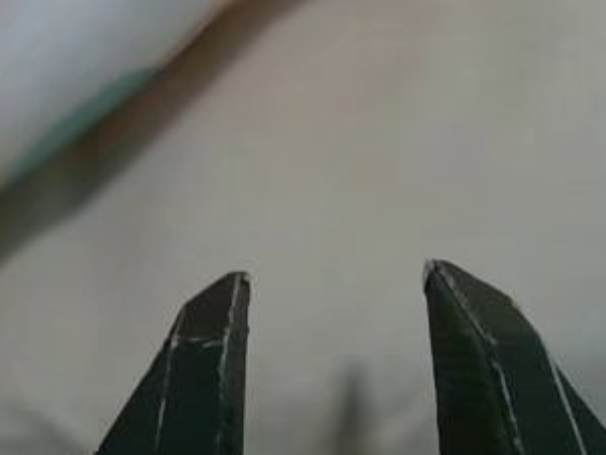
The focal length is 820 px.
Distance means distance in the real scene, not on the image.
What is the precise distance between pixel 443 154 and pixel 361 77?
28mm

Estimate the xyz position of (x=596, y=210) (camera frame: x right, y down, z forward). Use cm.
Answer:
(5.7, -0.3, 16.6)

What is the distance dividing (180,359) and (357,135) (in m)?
0.10

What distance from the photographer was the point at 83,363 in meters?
0.15

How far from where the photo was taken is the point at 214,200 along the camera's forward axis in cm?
17.1

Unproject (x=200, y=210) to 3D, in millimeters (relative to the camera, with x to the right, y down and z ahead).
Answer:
(-21, -4, 170)

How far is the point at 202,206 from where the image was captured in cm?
17.1

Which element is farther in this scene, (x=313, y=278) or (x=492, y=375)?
(x=313, y=278)

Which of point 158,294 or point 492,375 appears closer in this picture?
point 492,375

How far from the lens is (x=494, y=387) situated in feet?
0.28

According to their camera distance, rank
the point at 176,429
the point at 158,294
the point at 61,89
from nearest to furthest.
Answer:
the point at 176,429, the point at 61,89, the point at 158,294

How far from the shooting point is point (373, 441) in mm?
156

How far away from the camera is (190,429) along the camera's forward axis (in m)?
0.08

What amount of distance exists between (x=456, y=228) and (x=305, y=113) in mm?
43

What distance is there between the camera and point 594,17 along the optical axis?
7.70 inches

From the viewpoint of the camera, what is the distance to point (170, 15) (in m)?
0.15

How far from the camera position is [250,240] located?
0.17m

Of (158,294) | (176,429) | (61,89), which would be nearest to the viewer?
(176,429)

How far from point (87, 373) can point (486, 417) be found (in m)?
0.09

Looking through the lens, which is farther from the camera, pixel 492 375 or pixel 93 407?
pixel 93 407

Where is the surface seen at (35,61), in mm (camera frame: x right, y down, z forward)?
(-45, -28, 133)

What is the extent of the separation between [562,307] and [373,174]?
0.148 feet

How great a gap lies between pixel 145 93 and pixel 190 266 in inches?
1.81
